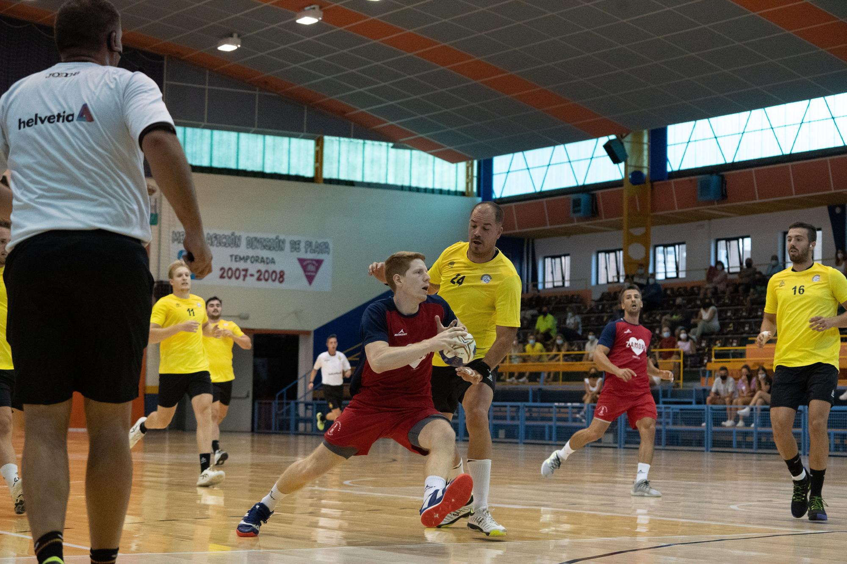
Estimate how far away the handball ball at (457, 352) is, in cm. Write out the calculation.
Endpoints: (445, 362), (475, 342)
True size ≈ 18.9 cm
Size in pixels = √((475 − 445)² + (362 − 342)²) = 36 px
Focal length ≈ 1020 px
Depth = focal length × true size ÷ size in pixels = 1020 × 18.9 ÷ 36 = 535.5 cm
